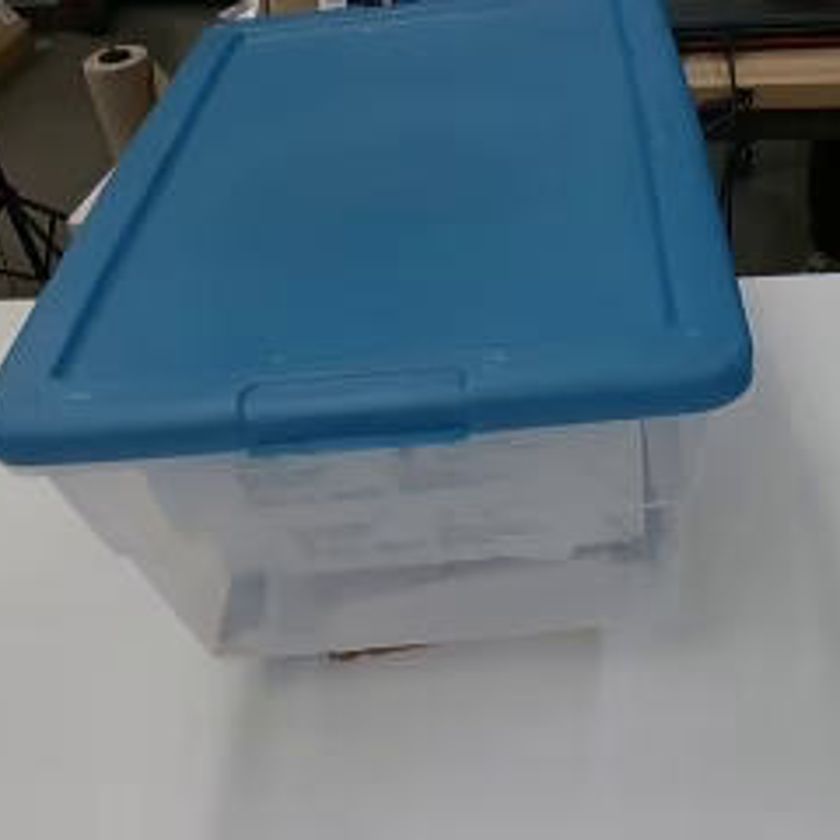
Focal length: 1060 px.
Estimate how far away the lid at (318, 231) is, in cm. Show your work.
True size ≈ 29.3 cm
Opposite edges: (67, 252), (712, 199)
Size in pixels = √((712 − 67)² + (252 − 199)²) = 647 px
Depth = focal length × true size / size in pixels = 1060 × 29.3 / 647 = 48.0 cm
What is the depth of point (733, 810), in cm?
48.8
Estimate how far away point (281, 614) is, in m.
0.518
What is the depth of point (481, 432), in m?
0.385
